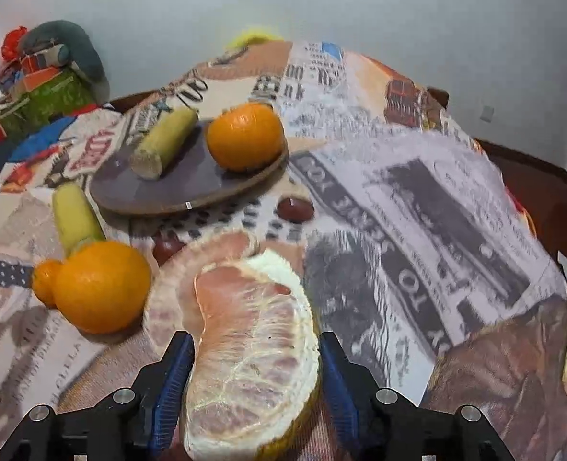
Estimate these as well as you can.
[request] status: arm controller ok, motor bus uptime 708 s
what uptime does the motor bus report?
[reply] the motor bus reports an uptime of 708 s.
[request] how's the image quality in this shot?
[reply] a bit soft and grainy
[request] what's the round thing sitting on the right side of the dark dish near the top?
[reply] an orange citrus fruit
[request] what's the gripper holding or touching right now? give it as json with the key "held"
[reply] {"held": "partly peeled citrus fruit"}
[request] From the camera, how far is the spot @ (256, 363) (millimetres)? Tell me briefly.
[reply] About 91 millimetres from the camera.
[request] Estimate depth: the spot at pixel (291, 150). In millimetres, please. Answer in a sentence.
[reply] The depth is 283 millimetres.
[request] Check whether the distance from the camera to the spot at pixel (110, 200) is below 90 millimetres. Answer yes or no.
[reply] No.
